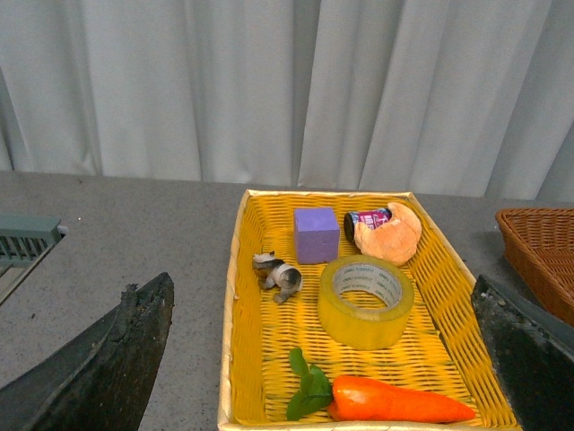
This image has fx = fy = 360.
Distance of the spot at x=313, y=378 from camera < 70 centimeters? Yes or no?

yes

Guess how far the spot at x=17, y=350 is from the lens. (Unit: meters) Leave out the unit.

0.390

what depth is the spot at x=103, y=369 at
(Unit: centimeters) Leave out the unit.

6.8

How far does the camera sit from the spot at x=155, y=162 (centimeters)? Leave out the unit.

70.9

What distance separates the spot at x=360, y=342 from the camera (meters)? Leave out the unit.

0.396

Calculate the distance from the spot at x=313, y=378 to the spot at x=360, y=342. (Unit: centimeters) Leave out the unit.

9.4

